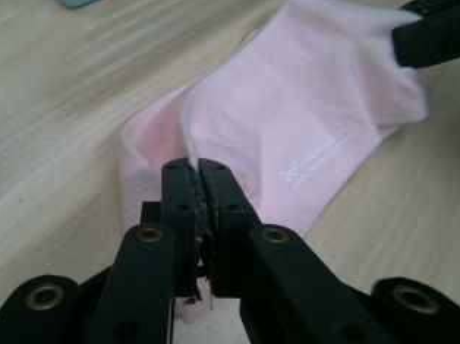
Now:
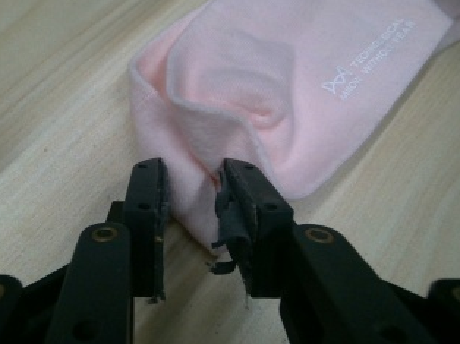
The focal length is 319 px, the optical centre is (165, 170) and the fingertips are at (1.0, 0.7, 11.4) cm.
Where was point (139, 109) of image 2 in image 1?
[129, 177]
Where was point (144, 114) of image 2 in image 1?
[134, 183]
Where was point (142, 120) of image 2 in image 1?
[132, 189]
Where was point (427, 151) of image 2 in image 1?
[348, 232]
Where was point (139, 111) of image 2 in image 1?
[129, 180]
